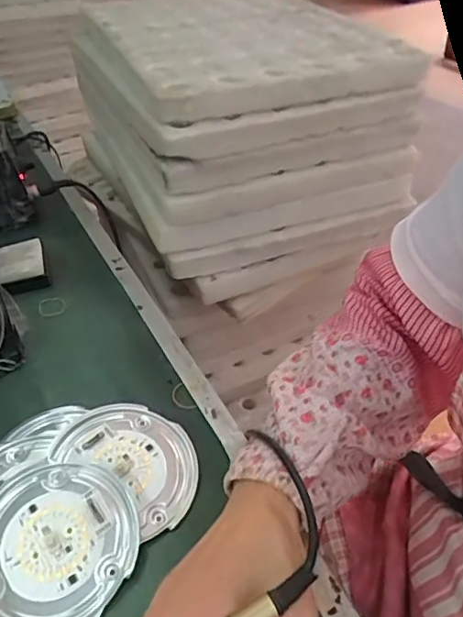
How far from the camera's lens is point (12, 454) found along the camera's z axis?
40.1cm

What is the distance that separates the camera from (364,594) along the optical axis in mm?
447

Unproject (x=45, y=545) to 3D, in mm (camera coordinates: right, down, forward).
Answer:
(-118, 150, 346)

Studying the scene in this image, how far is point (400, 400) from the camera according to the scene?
392 millimetres

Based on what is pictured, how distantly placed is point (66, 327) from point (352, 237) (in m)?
0.436

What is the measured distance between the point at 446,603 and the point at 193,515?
19.1 cm

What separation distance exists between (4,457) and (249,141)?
1.457ft

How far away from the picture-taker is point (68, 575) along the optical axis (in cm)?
33.7

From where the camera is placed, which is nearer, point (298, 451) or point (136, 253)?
point (298, 451)

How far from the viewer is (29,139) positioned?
88.0cm

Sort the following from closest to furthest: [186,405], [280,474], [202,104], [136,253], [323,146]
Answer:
[280,474]
[186,405]
[202,104]
[323,146]
[136,253]

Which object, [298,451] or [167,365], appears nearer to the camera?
[298,451]

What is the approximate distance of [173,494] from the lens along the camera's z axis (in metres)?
0.381

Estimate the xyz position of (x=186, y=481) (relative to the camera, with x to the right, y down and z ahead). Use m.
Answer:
(-0.032, 0.123, 0.387)

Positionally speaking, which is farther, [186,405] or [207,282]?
[207,282]

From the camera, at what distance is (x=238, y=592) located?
0.265 m

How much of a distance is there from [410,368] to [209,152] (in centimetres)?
36.7

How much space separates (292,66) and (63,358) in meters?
0.458

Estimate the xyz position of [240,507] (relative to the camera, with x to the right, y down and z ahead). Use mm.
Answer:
(5, 116, 317)

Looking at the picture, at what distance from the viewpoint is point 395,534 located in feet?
1.477

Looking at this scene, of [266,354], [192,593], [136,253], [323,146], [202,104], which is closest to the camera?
[192,593]

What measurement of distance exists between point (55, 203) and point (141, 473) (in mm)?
431

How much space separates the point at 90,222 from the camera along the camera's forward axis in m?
0.673
